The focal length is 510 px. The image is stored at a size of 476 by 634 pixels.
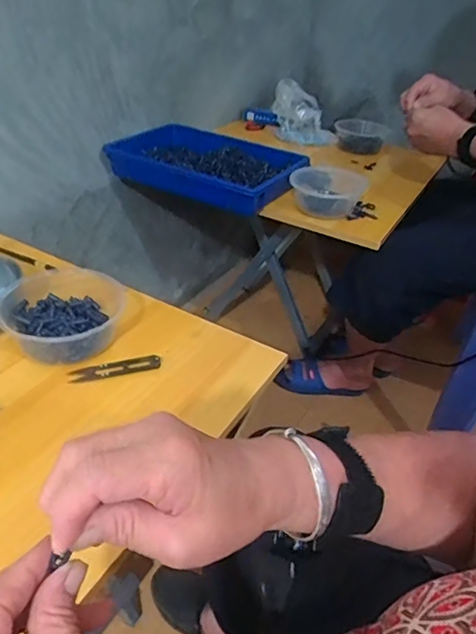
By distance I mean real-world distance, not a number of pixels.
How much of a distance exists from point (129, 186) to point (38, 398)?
2.045 ft

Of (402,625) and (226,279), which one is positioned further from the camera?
(226,279)

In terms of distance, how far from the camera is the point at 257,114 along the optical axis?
1181mm

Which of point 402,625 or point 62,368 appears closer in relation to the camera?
point 402,625

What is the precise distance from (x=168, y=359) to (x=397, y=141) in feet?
2.439

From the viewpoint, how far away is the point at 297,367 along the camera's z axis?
1.185m

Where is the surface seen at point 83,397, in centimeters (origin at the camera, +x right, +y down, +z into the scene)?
(-15.9, 8.2, 51.9)

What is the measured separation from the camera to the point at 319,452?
285 millimetres

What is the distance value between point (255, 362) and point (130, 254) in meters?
0.645

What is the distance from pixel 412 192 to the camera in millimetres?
960

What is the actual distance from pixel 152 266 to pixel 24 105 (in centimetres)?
51.2

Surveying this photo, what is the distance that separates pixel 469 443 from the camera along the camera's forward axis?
340mm

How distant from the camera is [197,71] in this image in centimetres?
104.2

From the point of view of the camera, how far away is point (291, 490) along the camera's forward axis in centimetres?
26.0

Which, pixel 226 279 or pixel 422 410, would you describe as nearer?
pixel 422 410

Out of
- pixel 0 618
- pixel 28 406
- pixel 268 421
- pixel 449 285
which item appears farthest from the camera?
pixel 268 421

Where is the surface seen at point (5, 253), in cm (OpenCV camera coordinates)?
(-33.2, -9.1, 72.3)

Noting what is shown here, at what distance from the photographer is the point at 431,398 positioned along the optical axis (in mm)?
1146

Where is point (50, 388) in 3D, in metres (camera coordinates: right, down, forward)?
(-0.196, 0.074, 0.528)

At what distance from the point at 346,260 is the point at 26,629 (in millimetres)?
792

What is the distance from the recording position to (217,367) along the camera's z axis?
57.9 centimetres

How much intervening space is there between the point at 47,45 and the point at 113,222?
35.9 cm

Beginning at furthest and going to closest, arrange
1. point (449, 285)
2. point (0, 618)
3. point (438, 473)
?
1. point (449, 285)
2. point (438, 473)
3. point (0, 618)
